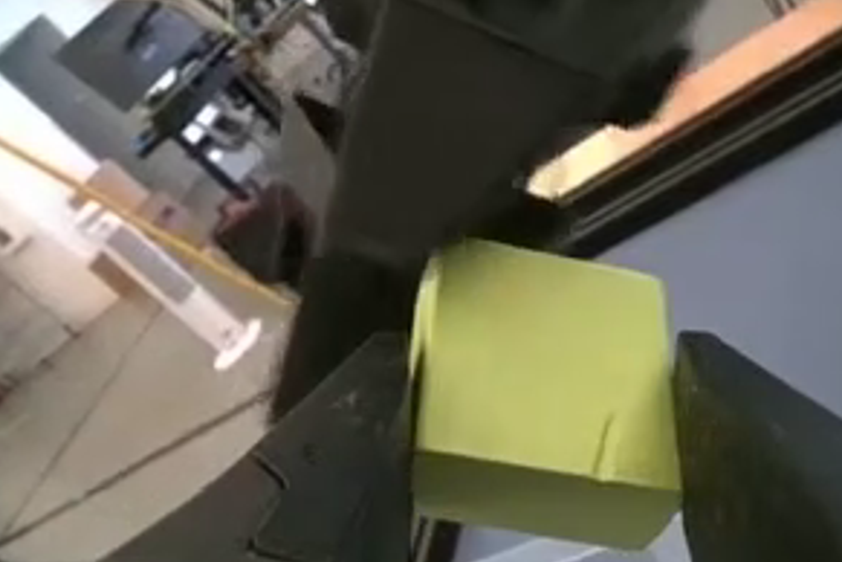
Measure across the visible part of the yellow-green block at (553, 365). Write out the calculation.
Physical size ~ 3.1 cm
Edge pixels: (526, 532), (570, 260)
Size in the image = sqrt((570 - 526)**2 + (532 - 260)**2) = 276 px
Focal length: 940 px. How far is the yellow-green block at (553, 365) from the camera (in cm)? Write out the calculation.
Depth = focal length * physical size / size in the image = 940 * 3.1 / 276 = 10.6 cm
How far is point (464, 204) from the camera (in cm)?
10.9
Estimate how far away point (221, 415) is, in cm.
359.8
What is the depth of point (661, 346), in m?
0.107
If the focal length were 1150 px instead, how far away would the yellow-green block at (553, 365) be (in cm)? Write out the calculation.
Depth = focal length * physical size / size in the image = 1150 * 3.1 / 276 = 12.9 cm
